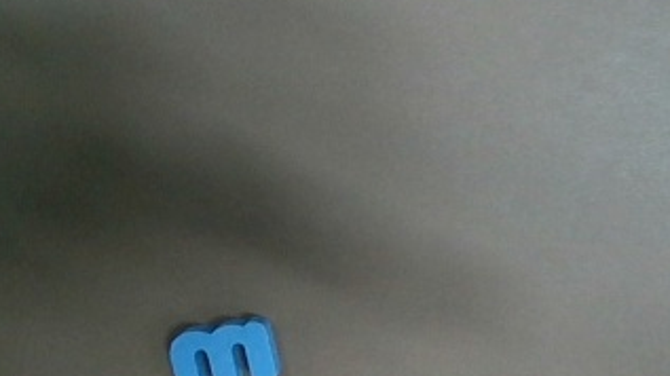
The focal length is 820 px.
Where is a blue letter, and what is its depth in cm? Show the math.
Pixel: (225, 351)
Endpoints: (171, 367), (275, 348)
Size in the image = √((275 − 171)² + (367 − 348)²) = 106 px
True size ≈ 3.8 cm
Depth = focal length × true size / size in the image = 820 × 3.8 / 106 = 29.4 cm
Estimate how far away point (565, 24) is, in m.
0.28
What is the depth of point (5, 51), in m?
0.28
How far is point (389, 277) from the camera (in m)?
0.29
